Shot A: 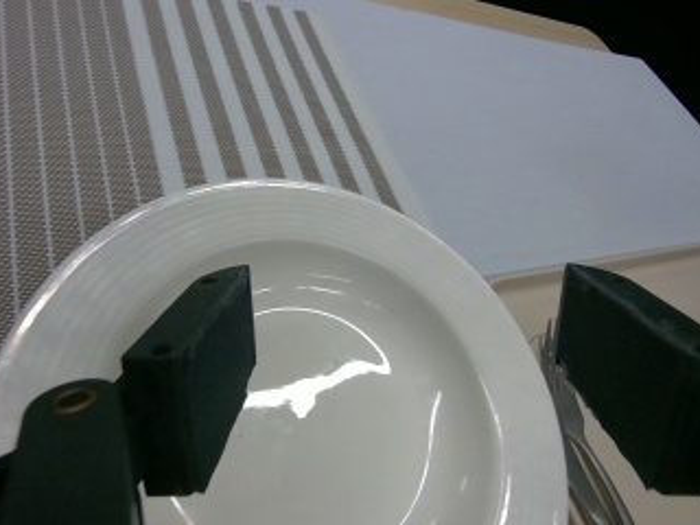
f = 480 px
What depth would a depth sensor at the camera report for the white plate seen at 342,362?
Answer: 217 mm
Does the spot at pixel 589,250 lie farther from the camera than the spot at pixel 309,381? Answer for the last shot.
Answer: Yes
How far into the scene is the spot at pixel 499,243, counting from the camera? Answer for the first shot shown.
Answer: 315 mm
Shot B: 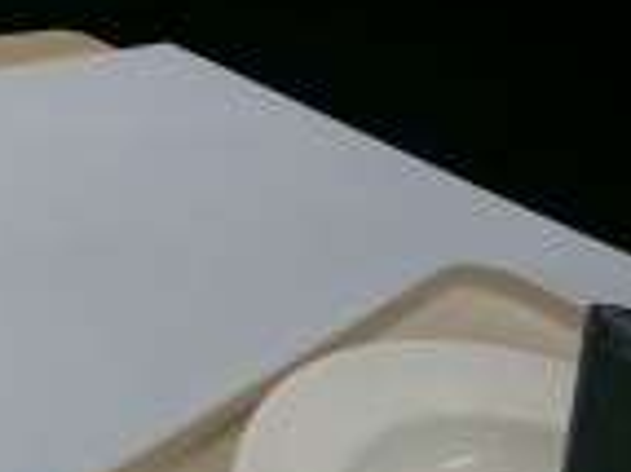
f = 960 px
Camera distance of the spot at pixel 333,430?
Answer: 288 mm
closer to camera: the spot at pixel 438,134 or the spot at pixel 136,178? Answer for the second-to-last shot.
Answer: The spot at pixel 136,178
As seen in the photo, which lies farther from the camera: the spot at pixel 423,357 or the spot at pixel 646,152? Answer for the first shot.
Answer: The spot at pixel 646,152
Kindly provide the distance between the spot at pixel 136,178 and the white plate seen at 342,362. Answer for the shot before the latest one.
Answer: 138 mm
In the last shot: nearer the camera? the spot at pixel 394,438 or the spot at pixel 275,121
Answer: The spot at pixel 394,438
